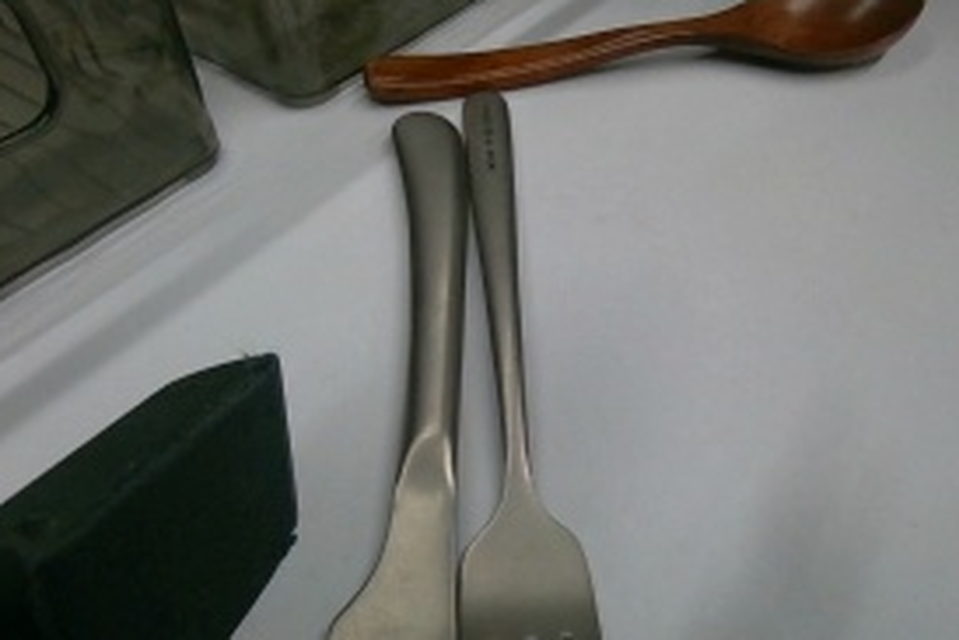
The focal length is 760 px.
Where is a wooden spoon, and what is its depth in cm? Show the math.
Pixel: (820, 26)
Edges: (364, 70), (918, 15)
Span in the image = sqrt((918 - 364)^2 + (70 - 15)^2) = 557 px
Real span: about 17.6 cm
Distance = focal length * real span / span in the image = 760 * 17.6 / 557 = 24.0 cm
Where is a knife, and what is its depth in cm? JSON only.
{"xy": [393, 638], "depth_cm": 12.7}
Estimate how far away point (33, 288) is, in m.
0.169
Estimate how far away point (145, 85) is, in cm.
17.2
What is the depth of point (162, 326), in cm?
16.5
